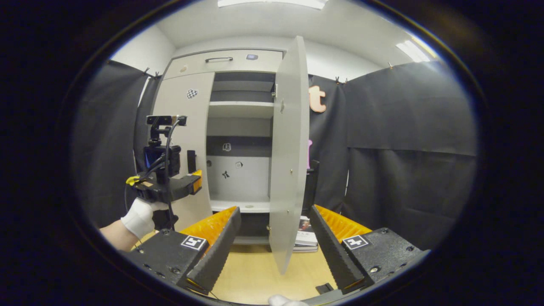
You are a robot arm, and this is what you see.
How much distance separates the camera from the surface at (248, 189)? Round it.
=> 0.77 m
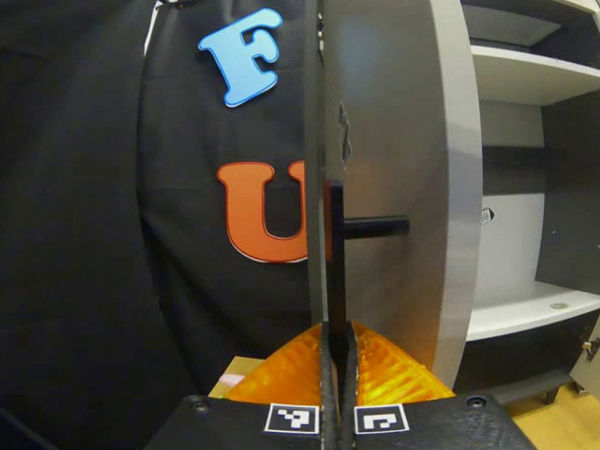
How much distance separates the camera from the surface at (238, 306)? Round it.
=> 0.84 m
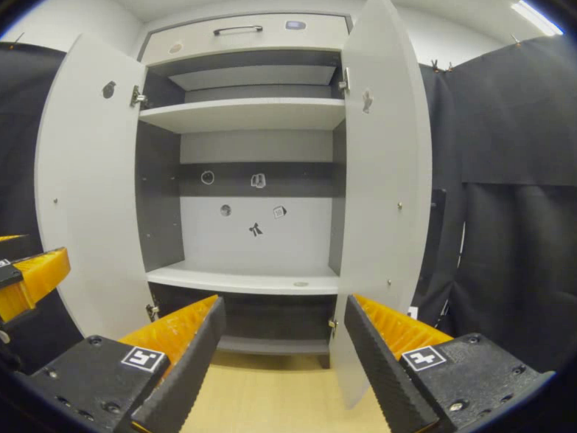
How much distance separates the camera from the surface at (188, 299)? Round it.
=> 0.62 m
